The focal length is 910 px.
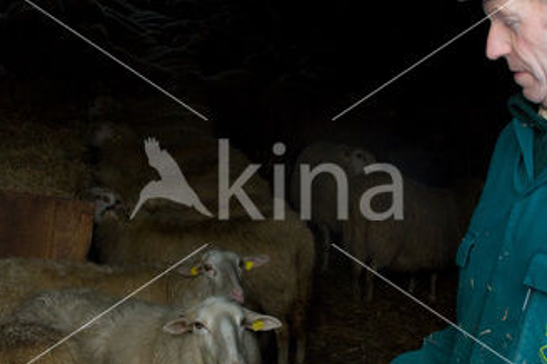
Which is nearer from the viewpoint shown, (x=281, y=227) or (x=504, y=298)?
(x=504, y=298)

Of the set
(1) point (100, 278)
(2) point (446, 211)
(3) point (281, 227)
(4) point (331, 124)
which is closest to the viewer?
(1) point (100, 278)

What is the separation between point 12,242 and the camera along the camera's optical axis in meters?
5.51

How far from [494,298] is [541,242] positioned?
17 centimetres

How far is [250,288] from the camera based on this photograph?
6.34 m

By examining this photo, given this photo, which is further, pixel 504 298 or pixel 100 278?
pixel 100 278

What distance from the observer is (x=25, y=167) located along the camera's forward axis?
717 centimetres

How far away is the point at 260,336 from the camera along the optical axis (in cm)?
645

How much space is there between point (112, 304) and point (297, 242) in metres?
1.87

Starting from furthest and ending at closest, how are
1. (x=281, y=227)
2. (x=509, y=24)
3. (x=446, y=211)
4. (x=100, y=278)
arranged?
(x=446, y=211) > (x=281, y=227) > (x=100, y=278) > (x=509, y=24)

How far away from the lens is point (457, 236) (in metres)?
8.36

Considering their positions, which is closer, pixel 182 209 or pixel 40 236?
pixel 40 236

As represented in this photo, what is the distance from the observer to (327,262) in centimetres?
863

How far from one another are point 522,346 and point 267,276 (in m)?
4.58

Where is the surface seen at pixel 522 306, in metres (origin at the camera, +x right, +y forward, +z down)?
(0.49, 1.79, 0.24)

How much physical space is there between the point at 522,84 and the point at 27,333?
9.79ft

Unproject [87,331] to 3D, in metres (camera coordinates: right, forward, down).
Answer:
(-0.95, 4.64, 0.76)

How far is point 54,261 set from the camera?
5366mm

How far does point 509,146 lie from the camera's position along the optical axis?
2.12m

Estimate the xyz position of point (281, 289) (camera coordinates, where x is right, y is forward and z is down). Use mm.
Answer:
(53, 6379, 753)

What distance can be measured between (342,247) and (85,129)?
282 centimetres

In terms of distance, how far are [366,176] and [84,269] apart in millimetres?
3879

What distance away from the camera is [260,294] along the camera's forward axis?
6.34 meters
